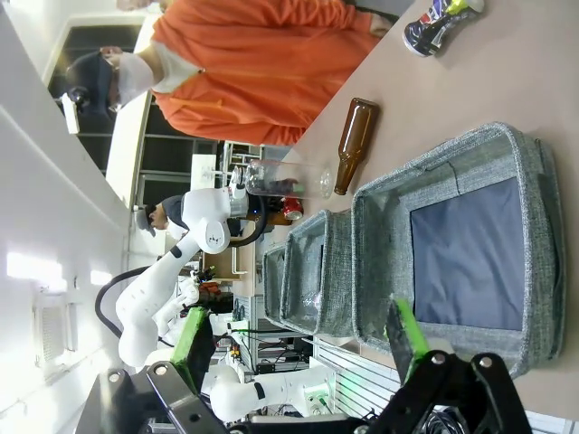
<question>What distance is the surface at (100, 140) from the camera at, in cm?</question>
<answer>529.1 cm, roughly.</answer>
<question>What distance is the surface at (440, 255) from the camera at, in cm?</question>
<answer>39.8 cm, roughly.</answer>
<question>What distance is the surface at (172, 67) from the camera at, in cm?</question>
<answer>77.0 cm, roughly.</answer>
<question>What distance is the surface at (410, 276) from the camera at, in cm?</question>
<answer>45.3 cm, roughly.</answer>
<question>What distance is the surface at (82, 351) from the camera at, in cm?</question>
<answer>317.1 cm, roughly.</answer>
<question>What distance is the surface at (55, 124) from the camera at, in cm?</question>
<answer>246.7 cm, roughly.</answer>
